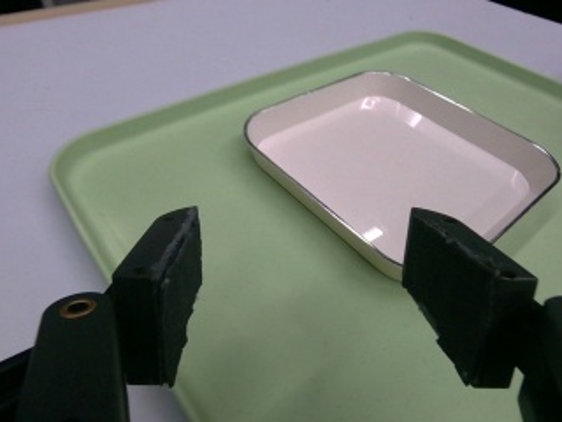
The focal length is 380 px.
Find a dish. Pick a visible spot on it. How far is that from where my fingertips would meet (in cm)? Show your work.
Where the fingertips would meet: pixel (305, 232), depth ≈ 11.2 cm
Dish: pixel (397, 159), depth ≈ 25.2 cm
Forward = object depth - fingertip depth = 25.2 - 11.2 = 14.0 cm
Right of the fingertips ≈ 7.5 cm
Down from the fingertips ≈ -4.1 cm
Straight-line distance = √(forward² + right² + down²) = √(14.0² + 7.5² + (-4.1)²) = 16.4 cm
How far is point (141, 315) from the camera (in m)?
0.068
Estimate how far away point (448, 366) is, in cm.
15.6
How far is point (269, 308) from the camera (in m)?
0.170
